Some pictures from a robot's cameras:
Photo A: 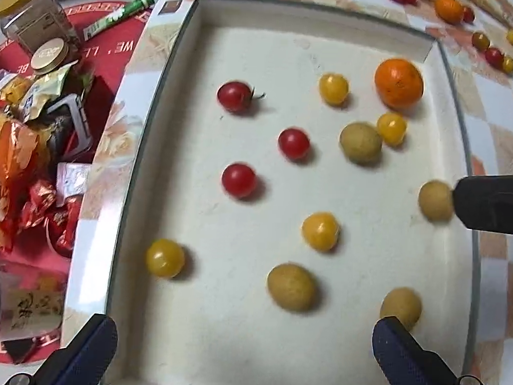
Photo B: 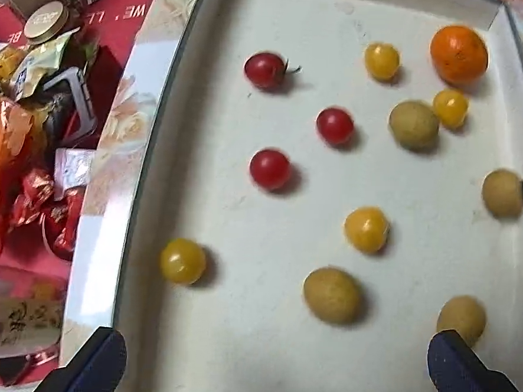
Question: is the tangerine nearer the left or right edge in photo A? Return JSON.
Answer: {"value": "right"}

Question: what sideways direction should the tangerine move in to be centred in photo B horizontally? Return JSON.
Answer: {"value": "left"}

